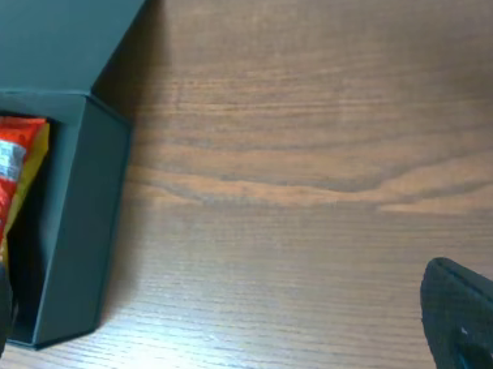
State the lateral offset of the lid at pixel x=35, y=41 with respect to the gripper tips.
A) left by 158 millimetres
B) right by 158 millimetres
A
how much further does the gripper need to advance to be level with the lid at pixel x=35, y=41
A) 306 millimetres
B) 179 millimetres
A
